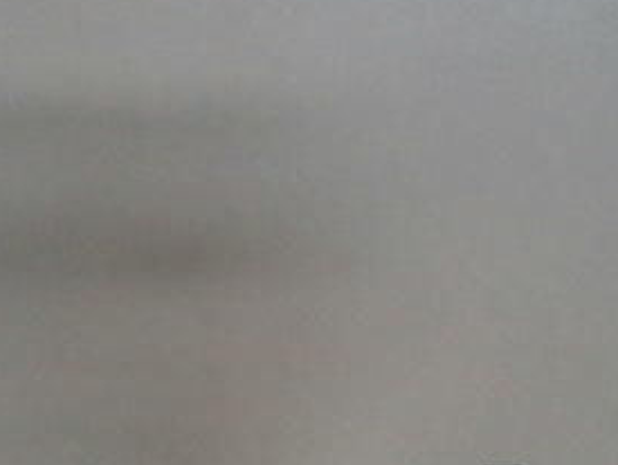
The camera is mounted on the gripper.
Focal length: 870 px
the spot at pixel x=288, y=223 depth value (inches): 25.0
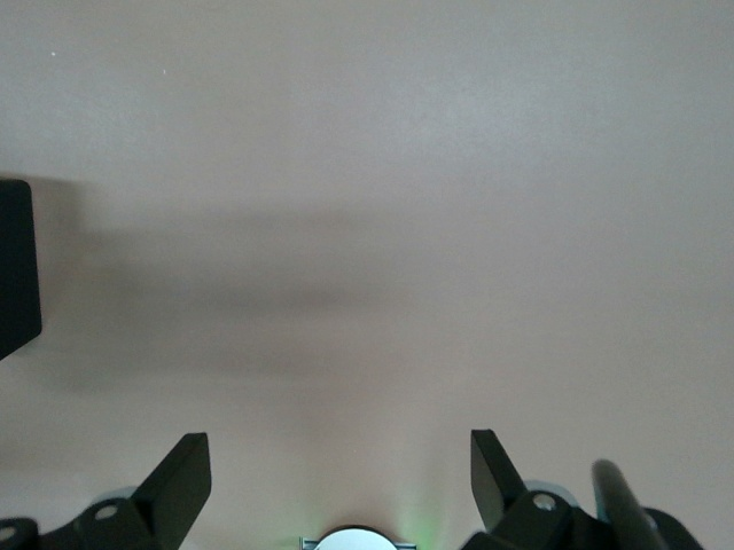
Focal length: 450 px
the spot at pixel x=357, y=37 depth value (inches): 20.5
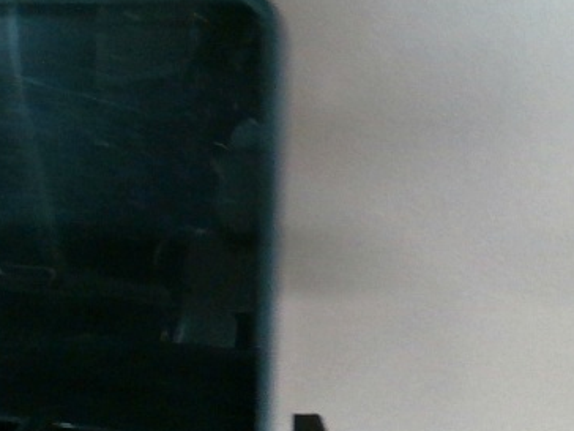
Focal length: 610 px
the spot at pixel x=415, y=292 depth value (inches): 10.9
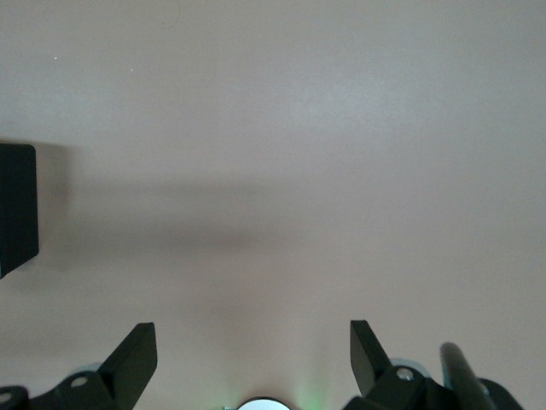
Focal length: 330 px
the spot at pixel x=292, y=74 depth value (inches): 22.6
